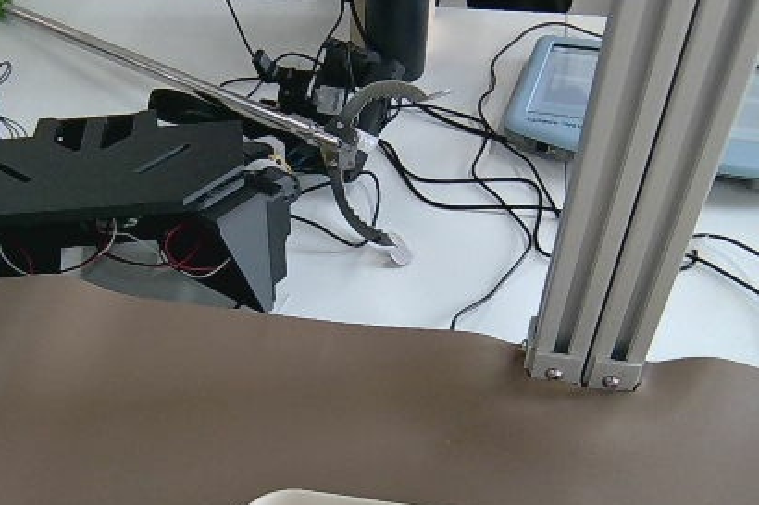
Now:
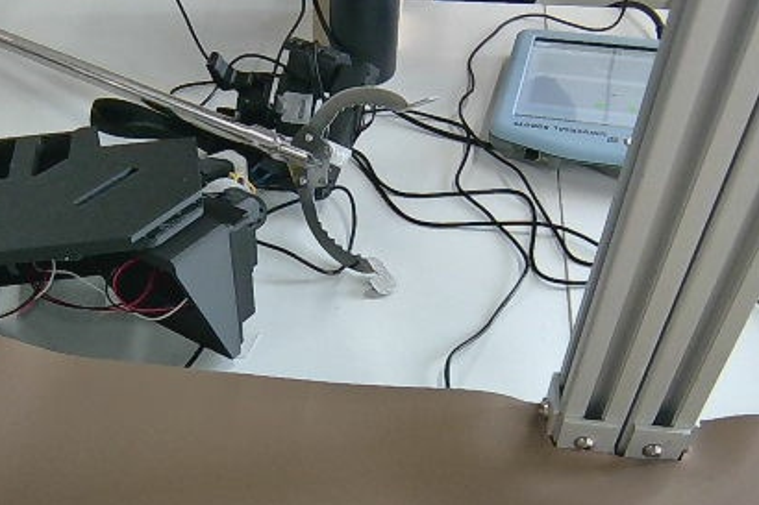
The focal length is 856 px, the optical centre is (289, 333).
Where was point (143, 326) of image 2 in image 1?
[190, 283]
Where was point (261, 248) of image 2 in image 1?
[295, 222]
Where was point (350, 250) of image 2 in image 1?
[373, 226]
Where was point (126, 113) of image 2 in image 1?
[180, 102]
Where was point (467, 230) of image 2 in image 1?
[479, 212]
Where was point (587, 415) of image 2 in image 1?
[556, 349]
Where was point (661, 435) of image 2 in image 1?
[617, 368]
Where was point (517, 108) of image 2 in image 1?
[530, 105]
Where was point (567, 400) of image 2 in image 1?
[539, 337]
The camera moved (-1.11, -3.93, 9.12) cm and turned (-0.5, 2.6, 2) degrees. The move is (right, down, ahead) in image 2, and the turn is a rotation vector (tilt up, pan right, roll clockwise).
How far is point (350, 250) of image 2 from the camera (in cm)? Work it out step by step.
Same point in image 1: (373, 226)
Lens distortion: small
With the camera's turn undone = (373, 226) rotated by (0.5, -2.6, -2) degrees = (330, 217)
Disparity in y = 217 − 250 = -33 px
Pixels from centre = 217 − 333 = -116 px
Depth = (focal length × move down − pixels from centre × move ahead) / disparity = (856 × (-3.93) − (-116) × 9.12) / (-33) = (-3364.08 − (-1057.92)) / (-33) = -2306.16 / (-33) = 69.9 cm
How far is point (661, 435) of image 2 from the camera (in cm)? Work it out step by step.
Same point in image 1: (617, 368)
Lens distortion: small
With the camera's turn undone = (617, 368) rotated by (0.5, -2.6, -2) degrees = (574, 349)
Disparity in x = 574 − 661 = -87 px
Pixels from centre = 574 − 289 = 285 px
Depth = (focal length × move right − pixels from centre × move ahead) / disparity = (856 × (-1.11) − 285 × 9.12) / (-87) = (-950.16 − 2599.2) / (-87) = -3549.36 / (-87) = 40.8 cm
